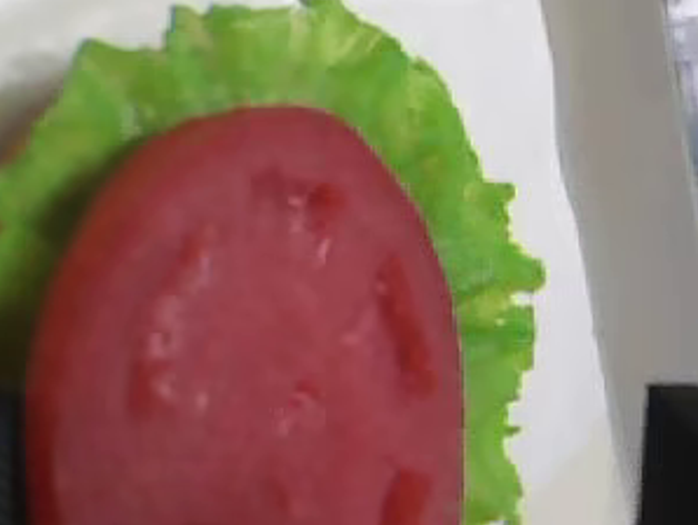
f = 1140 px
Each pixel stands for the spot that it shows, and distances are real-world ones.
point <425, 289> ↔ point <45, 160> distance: 6 cm
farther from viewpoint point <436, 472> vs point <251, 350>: Point <436, 472>
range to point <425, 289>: 17 cm
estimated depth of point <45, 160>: 13 cm
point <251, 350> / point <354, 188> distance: 3 cm
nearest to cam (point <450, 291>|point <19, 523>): Point <19, 523>
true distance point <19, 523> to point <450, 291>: 8 cm
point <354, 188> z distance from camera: 16 cm
